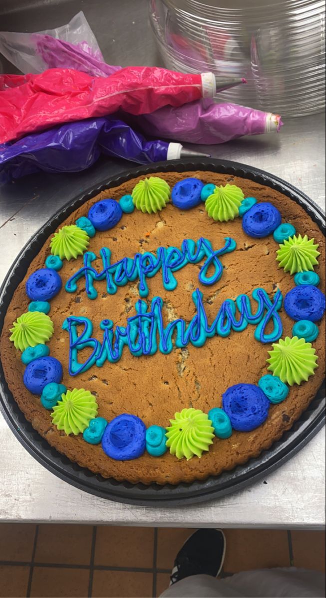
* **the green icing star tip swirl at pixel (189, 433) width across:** 4.8 centimeters
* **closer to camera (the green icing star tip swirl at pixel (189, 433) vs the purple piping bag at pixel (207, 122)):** The green icing star tip swirl
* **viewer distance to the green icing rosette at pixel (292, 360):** 59.6 centimeters
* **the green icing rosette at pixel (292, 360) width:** 4.6 centimeters
